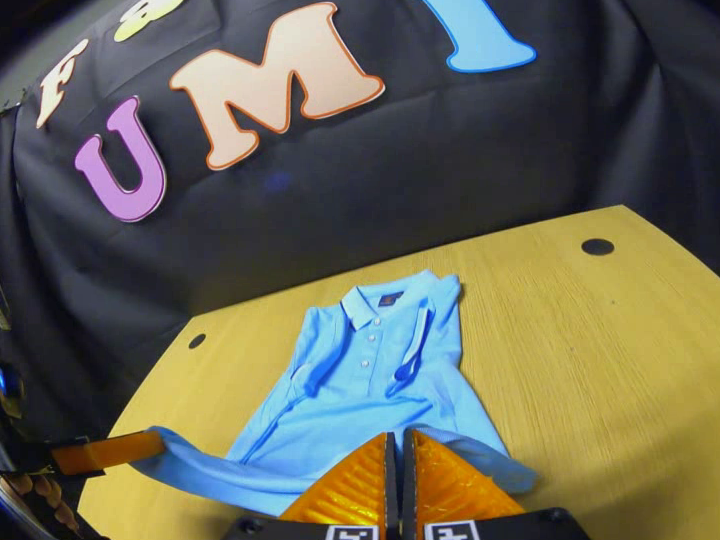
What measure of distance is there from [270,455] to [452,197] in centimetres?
53.0

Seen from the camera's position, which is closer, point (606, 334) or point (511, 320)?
point (606, 334)

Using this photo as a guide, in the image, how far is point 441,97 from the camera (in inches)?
17.68

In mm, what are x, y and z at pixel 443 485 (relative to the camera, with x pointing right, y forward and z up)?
(26, 83, -83)

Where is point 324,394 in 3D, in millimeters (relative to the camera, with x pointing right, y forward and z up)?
(-45, 351, -166)

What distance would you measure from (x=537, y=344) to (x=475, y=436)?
140 mm

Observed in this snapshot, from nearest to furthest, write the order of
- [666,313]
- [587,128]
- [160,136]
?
1. [666,313]
2. [587,128]
3. [160,136]

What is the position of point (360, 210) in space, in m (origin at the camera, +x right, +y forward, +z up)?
(-0.001, 0.570, 0.122)

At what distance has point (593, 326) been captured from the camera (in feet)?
0.940

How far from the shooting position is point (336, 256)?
2.048 ft

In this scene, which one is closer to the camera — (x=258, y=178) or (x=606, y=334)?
(x=606, y=334)

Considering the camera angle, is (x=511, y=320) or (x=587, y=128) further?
(x=587, y=128)

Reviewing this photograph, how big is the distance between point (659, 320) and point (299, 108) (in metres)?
0.627

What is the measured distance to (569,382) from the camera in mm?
242

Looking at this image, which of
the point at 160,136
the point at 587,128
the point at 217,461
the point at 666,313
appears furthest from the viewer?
the point at 160,136

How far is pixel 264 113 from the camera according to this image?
18.73 inches

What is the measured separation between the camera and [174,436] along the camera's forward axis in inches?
7.55

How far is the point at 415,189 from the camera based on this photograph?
0.541 meters

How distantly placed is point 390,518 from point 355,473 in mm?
30

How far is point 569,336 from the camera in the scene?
291 millimetres

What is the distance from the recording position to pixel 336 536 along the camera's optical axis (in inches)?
2.08

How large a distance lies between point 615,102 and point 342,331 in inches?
28.45

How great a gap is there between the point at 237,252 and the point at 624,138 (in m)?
0.856
